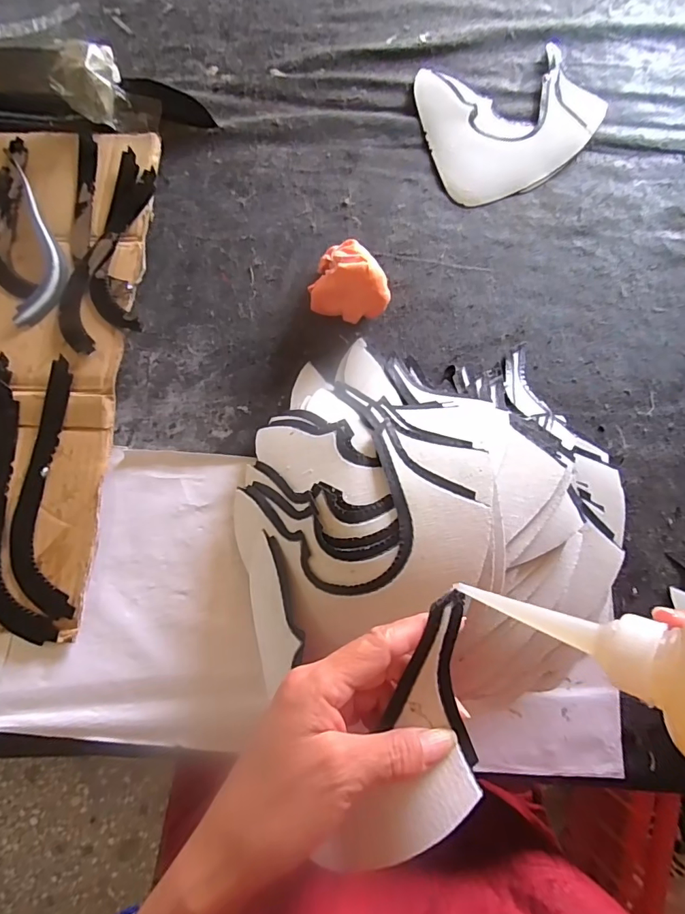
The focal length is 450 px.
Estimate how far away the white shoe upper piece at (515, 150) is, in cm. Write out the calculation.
Endpoints: (430, 156), (608, 104)
Physical span ≈ 19.2 cm
Span in pixels = √((608 - 430)² + (156 - 104)²) = 185 px
Distance from the camera = focal length × physical span / span in pixels = 450 × 19.2 / 185 = 46.7 cm
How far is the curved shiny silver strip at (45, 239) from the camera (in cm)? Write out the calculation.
Endpoints: (9, 147), (14, 325)
Physical span ≈ 16.5 cm
Span in pixels = √((14 - 9)² + (325 - 147)²) = 178 px
Distance from the camera = focal length × physical span / span in pixels = 450 × 16.5 / 178 = 41.7 cm
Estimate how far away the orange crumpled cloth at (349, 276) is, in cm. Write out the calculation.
Endpoints: (351, 239), (351, 324)
Physical span ≈ 7.3 cm
Span in pixels = 324 - 239 = 85 px
Distance from the camera = focal length × physical span / span in pixels = 450 × 7.3 / 85 = 38.6 cm
